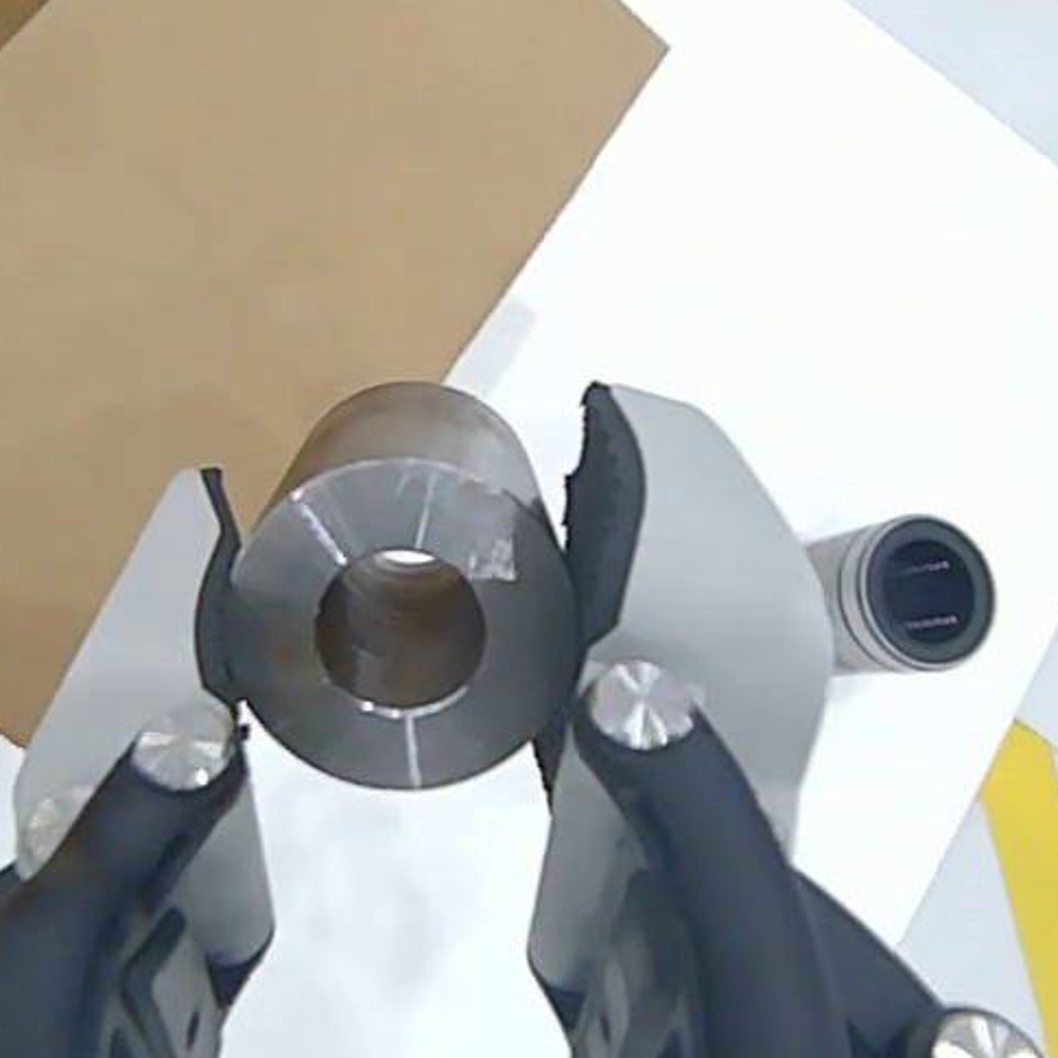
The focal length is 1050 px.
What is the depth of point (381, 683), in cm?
10.6
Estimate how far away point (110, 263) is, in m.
0.221
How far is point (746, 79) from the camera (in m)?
0.448
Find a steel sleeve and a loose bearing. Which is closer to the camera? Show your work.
Steel sleeve: pixel (398, 645), depth ≈ 10.7 cm
Loose bearing: pixel (903, 591), depth ≈ 36.5 cm
Compare the depths: 10.7 < 36.5
Closer to the camera: steel sleeve
